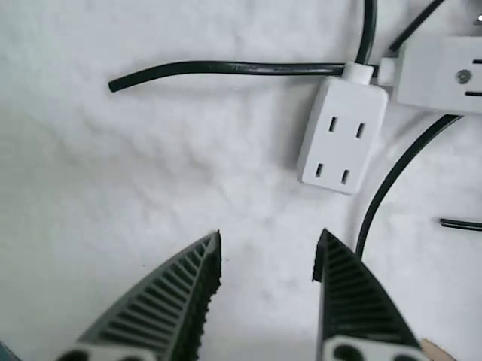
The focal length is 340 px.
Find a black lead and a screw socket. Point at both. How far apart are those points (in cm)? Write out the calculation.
Black lead: pixel (225, 68), depth ≈ 15.7 cm
Screw socket: pixel (440, 71), depth ≈ 14.1 cm
Offset across the image ≈ 9.0 cm
Depth offset = 15.7 - 14.1 = 1.6 cm
Straight-line distance = sqrt(offset across the image^2 + depth offset^2) = sqrt(9.0^2 + 1.6^2) = 9.1 cm
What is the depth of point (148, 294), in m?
0.093
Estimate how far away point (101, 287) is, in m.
0.211
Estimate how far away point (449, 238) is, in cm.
19.4
